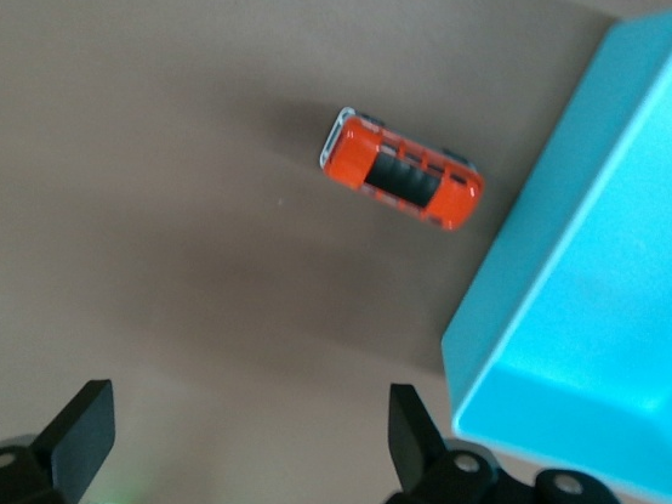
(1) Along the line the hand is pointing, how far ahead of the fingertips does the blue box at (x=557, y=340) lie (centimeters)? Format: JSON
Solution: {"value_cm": 26}
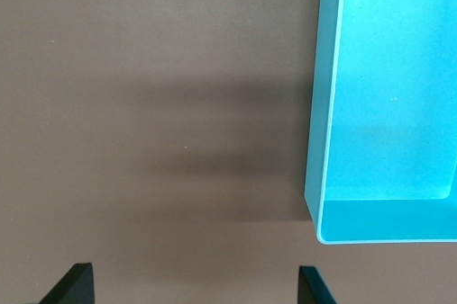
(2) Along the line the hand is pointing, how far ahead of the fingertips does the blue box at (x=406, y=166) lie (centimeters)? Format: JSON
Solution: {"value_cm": 34}
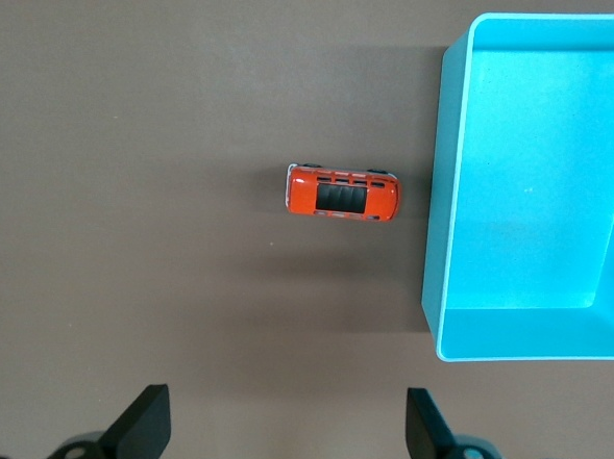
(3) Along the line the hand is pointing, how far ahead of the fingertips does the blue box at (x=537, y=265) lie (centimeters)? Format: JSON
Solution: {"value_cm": 33}
